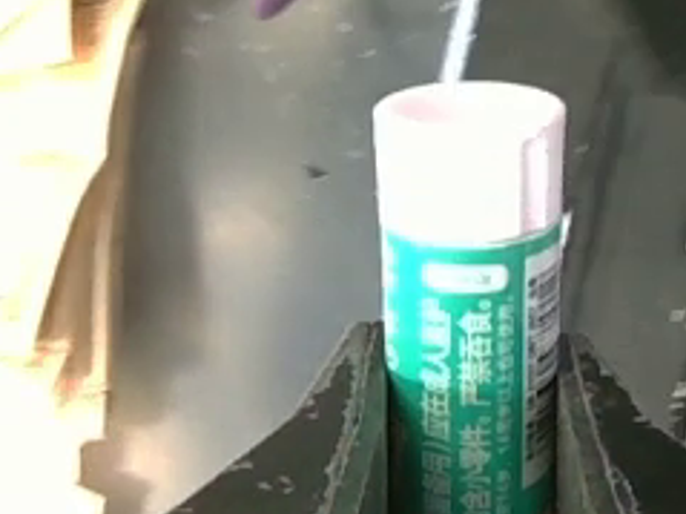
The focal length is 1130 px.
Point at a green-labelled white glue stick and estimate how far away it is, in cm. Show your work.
Location: (469, 153)
Edges: (391, 397), (552, 397)
Span in pixels = 552 - 391 = 161 px
Real span ≈ 1.7 cm
Depth = focal length * real span / span in pixels = 1130 * 1.7 / 161 = 11.9 cm
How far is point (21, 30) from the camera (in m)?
0.513
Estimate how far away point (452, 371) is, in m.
0.116
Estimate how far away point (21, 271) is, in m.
0.489
